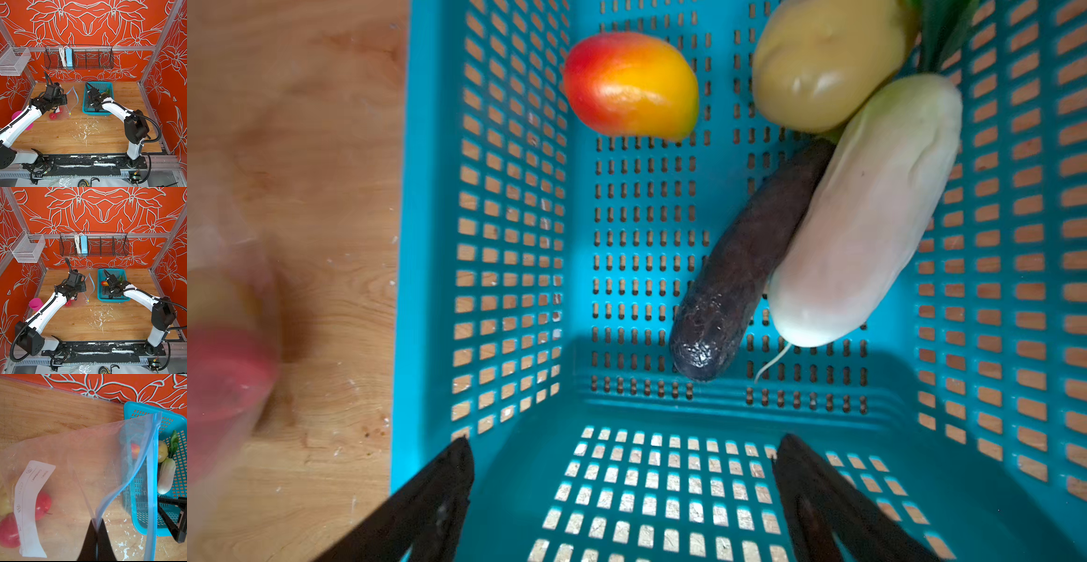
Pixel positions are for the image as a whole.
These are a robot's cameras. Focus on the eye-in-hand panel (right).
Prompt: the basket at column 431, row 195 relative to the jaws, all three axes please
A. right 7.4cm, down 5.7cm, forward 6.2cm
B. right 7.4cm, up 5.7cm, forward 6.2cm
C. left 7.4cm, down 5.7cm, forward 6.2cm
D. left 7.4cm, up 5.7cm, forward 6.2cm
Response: D

